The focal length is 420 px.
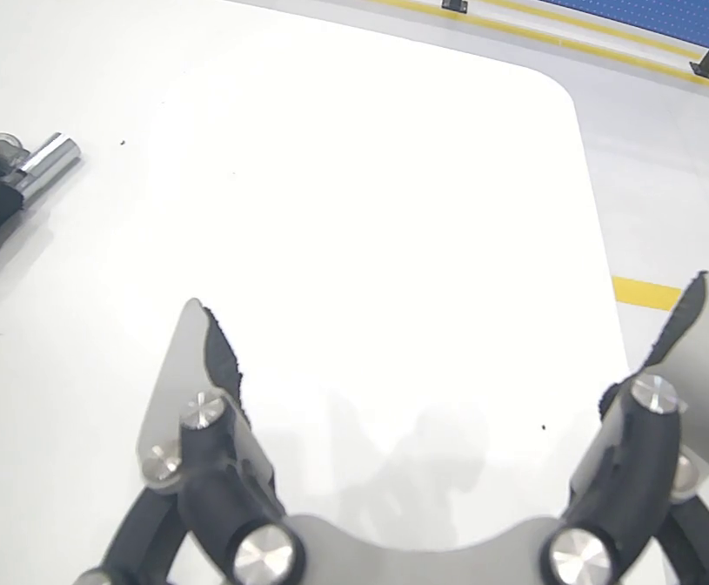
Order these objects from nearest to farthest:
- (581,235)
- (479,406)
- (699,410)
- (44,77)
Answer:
1. (699,410)
2. (479,406)
3. (581,235)
4. (44,77)

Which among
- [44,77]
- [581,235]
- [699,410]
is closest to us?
[699,410]

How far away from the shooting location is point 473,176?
0.312m

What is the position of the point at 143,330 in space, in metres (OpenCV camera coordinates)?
(-0.109, 0.020, 0.236)

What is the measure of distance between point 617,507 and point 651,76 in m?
2.817

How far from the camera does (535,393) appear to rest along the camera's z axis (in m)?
0.221

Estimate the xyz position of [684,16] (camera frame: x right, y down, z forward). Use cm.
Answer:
(181.2, -154.3, 193.6)

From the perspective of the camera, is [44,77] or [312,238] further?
[44,77]

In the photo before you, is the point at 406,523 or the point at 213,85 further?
the point at 213,85

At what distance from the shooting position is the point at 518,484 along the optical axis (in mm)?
195

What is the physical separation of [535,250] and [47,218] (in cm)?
30.8

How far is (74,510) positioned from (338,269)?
0.166 meters

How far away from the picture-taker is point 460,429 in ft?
0.689

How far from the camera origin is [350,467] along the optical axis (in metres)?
0.201

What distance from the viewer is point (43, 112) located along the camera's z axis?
320 mm

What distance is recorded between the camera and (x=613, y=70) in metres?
2.015

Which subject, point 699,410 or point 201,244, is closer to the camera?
point 699,410

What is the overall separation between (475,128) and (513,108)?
0.182 feet

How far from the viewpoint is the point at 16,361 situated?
8.83 inches

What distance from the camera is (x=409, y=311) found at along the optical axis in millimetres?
246

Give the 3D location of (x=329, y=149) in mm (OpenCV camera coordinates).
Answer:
(-19, -107, 317)

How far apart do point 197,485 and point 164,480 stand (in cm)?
1.2

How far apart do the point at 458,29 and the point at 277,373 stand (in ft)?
7.965
